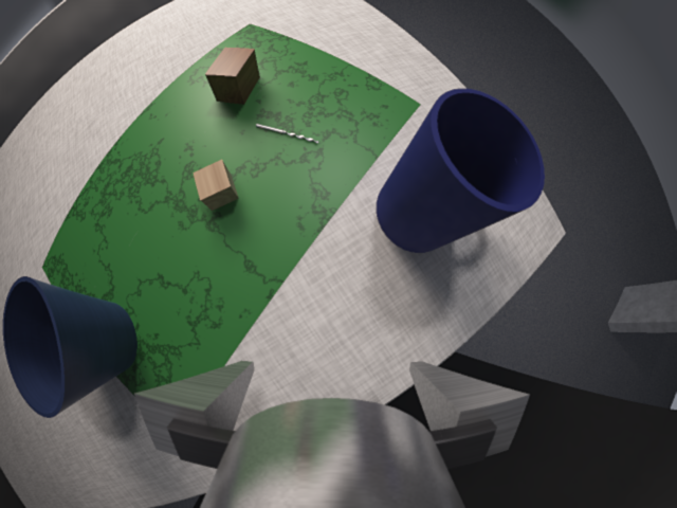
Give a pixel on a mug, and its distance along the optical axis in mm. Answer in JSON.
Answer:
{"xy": [479, 153], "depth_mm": 150}

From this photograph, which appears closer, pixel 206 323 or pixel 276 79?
pixel 206 323

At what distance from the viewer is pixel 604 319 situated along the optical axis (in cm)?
115.5

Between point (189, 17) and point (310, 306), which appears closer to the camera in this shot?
point (310, 306)

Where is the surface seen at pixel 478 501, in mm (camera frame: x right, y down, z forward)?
(209, 368, 241)

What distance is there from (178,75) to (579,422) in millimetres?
715

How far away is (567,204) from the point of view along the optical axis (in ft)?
4.079

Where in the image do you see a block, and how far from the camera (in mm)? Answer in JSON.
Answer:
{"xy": [215, 185], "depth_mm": 173}

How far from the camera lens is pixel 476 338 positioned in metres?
1.053

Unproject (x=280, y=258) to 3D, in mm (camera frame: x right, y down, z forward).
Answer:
(-42, 3, 194)

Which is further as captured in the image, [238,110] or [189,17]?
[189,17]

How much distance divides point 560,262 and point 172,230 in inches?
67.03

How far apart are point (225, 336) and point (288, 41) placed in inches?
11.92

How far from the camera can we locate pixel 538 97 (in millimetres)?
1393

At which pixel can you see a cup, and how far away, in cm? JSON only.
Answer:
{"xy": [81, 342], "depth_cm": 10.0}

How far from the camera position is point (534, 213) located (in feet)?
0.737

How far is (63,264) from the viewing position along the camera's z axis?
0.171 m

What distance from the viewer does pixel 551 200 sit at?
1228 mm

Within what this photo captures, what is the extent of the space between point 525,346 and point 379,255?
133.6 cm

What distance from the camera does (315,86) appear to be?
223 mm
